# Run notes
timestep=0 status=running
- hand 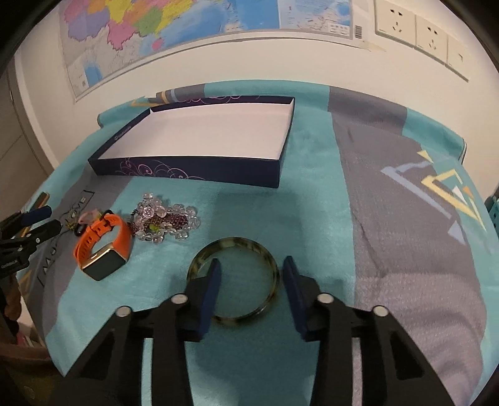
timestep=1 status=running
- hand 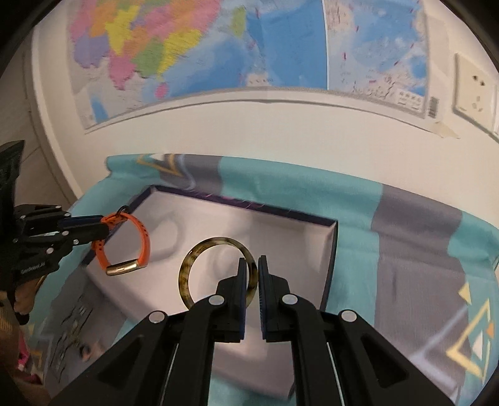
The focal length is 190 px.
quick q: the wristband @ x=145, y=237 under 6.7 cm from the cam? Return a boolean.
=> False
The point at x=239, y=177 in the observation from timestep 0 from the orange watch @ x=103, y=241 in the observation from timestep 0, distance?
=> 15.5 cm
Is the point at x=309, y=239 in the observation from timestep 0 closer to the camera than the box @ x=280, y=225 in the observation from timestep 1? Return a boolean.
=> True
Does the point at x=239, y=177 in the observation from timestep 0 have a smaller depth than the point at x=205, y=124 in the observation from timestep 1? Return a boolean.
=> True
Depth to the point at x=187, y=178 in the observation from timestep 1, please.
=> 35.8 cm
